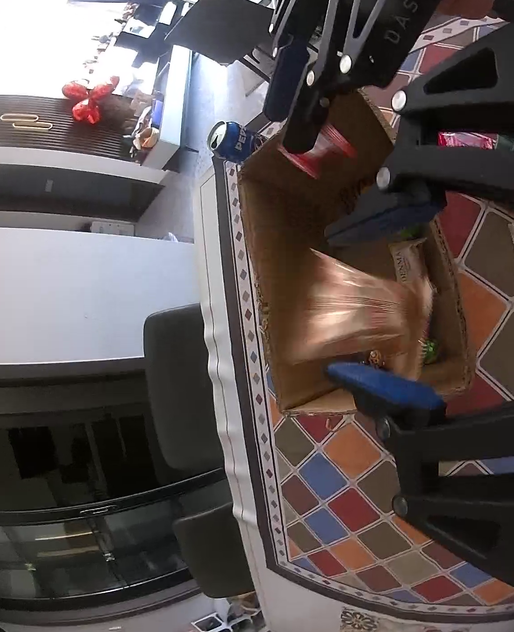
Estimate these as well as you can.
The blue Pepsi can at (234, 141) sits 34.5 centimetres from the camera.
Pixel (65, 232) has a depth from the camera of 101.3 centimetres.
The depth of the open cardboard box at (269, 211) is 25.9 centimetres.
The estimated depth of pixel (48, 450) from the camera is 216.4 centimetres.
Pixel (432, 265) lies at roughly 24.0 centimetres from the camera.
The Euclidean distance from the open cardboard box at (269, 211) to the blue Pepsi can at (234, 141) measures 17.9 centimetres.
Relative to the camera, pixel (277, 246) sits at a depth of 25.3 centimetres.
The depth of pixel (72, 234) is 103.7 centimetres.
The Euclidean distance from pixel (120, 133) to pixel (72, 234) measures 161.6 centimetres.
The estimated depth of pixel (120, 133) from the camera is 191.2 centimetres.
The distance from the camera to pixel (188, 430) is 55.5 centimetres.
